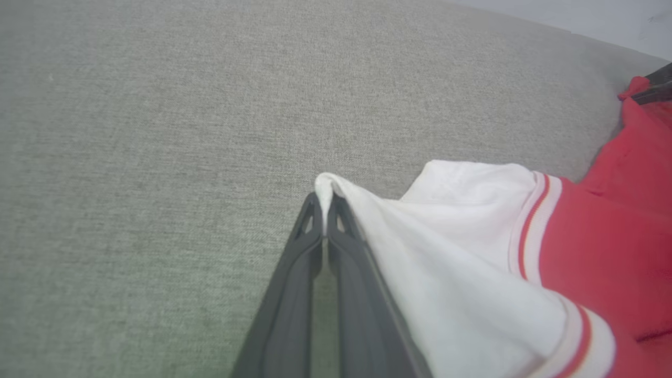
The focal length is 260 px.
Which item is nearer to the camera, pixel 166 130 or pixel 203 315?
pixel 203 315

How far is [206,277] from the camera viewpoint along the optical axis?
0.109 metres

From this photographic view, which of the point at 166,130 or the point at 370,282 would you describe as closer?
the point at 370,282

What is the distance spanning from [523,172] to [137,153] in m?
0.222

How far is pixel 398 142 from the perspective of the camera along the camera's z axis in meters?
0.158

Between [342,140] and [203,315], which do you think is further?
[342,140]

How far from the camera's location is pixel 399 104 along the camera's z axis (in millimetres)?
176

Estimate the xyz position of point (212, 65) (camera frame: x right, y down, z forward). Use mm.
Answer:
(-82, -79, 173)

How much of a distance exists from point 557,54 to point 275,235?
35.1 centimetres

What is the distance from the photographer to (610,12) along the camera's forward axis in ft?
1.331

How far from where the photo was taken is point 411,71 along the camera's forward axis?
0.655 feet

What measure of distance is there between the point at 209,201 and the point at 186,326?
0.176 feet

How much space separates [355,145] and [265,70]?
8.6cm

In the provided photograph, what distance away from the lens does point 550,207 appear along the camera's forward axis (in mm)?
149

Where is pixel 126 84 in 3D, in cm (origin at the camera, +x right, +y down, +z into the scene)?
(-12.8, -6.0, 15.5)

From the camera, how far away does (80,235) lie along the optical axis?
0.109m

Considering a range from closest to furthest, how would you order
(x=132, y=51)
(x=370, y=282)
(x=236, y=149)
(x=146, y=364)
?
1. (x=370, y=282)
2. (x=146, y=364)
3. (x=236, y=149)
4. (x=132, y=51)

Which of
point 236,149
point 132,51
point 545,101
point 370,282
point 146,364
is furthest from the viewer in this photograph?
point 545,101

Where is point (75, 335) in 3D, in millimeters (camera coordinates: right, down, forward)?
(-99, 60, 93)

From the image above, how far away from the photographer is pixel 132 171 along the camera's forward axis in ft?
0.413

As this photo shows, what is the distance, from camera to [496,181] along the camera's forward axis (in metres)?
0.150

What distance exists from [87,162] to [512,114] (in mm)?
270

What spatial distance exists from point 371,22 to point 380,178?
177mm
